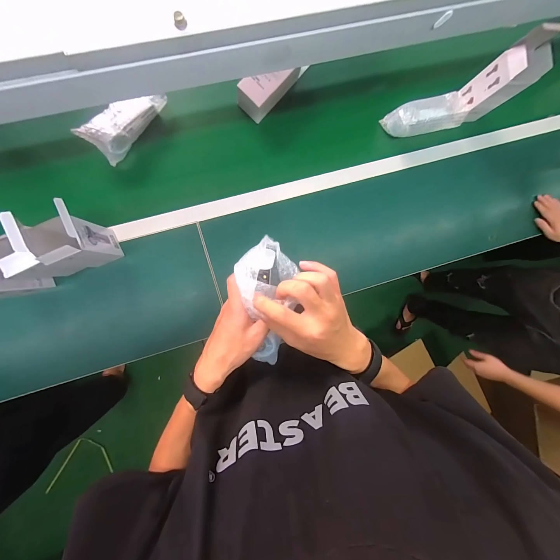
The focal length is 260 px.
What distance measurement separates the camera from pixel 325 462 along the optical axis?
9.16 inches

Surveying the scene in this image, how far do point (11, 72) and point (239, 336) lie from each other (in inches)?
12.07

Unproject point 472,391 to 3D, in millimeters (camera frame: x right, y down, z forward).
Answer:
(971, 562, 1291)

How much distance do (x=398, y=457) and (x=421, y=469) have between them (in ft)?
0.058

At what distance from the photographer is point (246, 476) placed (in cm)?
22.9

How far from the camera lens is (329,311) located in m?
0.284

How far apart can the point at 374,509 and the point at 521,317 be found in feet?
3.351

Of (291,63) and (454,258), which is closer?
(291,63)

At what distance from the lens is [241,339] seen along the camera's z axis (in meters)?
0.314

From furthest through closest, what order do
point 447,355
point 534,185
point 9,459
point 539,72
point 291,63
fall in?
point 447,355 > point 534,185 > point 9,459 > point 539,72 > point 291,63

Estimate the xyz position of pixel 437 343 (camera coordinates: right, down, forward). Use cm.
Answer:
(89.8, 36.5, 146.7)

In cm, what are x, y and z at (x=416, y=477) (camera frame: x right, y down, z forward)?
(11.0, 15.9, 20.6)

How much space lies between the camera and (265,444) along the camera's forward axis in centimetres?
26.1

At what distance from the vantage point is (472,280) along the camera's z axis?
107.0cm

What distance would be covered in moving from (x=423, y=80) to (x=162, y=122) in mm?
685

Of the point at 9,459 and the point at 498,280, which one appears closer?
the point at 9,459

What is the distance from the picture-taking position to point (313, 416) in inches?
11.26

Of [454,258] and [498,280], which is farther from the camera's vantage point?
[498,280]

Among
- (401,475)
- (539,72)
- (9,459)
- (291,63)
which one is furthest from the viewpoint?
(9,459)

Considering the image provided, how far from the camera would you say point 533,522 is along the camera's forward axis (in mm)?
188

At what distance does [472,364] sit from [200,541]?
1.023 metres

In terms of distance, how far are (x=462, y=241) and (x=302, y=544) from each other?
82.8 cm

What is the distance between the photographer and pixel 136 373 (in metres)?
1.359
